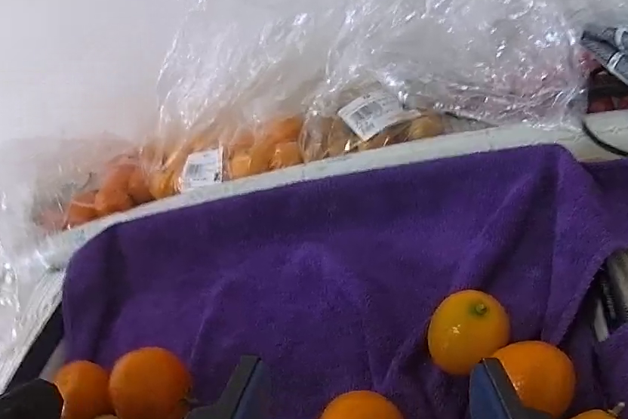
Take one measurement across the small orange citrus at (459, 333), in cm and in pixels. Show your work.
Actual size ≈ 3.3 cm
Edges: (431, 356), (499, 303)
Size in pixels = √((499 − 431)² + (356 − 303)²) = 86 px
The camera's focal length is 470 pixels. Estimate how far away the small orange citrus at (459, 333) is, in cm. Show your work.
Distance from the camera = focal length × actual size ÷ size in pixels = 470 × 3.3 ÷ 86 = 18.0 cm
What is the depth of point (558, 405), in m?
0.137
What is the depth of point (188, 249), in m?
0.308
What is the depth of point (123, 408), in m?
0.184
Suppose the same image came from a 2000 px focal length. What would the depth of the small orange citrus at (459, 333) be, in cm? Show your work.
Distance from the camera = focal length × actual size ÷ size in pixels = 2000 × 3.3 ÷ 86 = 76.7 cm
